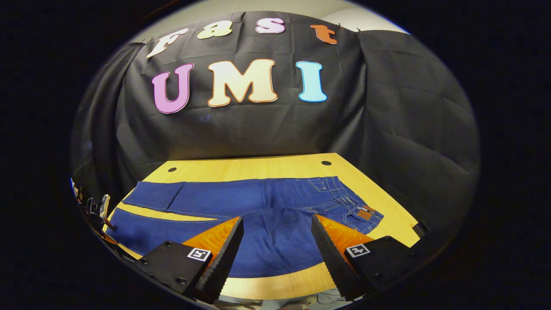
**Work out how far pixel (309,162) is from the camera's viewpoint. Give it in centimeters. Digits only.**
62.5

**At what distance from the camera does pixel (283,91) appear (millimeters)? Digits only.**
589

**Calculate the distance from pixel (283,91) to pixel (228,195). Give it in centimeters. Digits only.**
55.7

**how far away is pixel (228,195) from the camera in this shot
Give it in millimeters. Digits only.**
408

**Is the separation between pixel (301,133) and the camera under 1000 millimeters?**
Yes.

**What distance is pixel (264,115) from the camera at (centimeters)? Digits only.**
61.6

